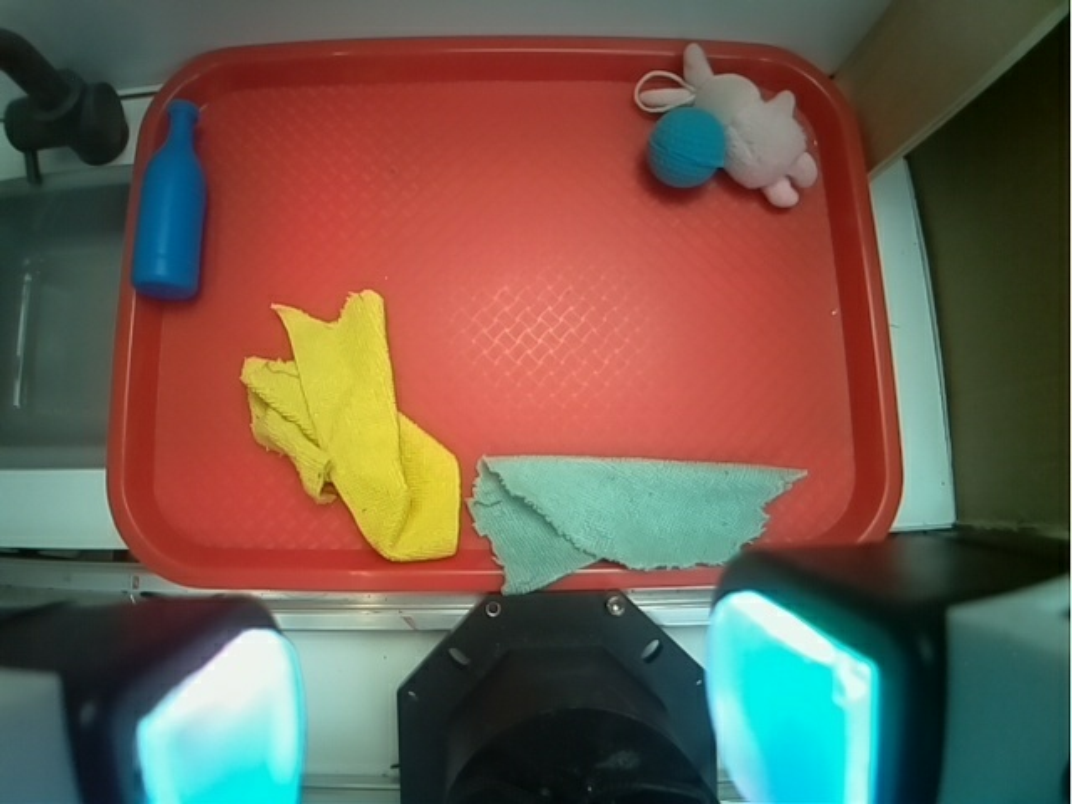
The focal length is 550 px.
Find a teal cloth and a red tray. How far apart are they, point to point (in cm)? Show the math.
Teal cloth: at (630, 511), depth ≈ 28.9 cm
Red tray: at (553, 218), depth ≈ 31.0 cm
Difference in the image plane ≈ 16.5 cm
Depth difference = 31.0 - 28.9 = 2.1 cm
Total distance = sqrt(difference in the image plane^2 + depth difference^2) = sqrt(16.5^2 + 2.1^2) = 16.6 cm
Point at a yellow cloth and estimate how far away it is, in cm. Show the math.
Position in the image: (352, 429)
Edge pixels: (290, 307), (408, 562)
Apparent span = sqrt((408 - 290)^2 + (562 - 307)^2) = 281 px
Actual span ≈ 15.1 cm
Depth = focal length * actual span / apparent span = 550 * 15.1 / 281 = 29.6 cm
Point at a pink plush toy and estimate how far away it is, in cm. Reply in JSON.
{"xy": [757, 131], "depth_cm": 28.4}
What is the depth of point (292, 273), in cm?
30.4
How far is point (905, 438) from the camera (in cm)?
30.8
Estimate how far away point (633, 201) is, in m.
0.311
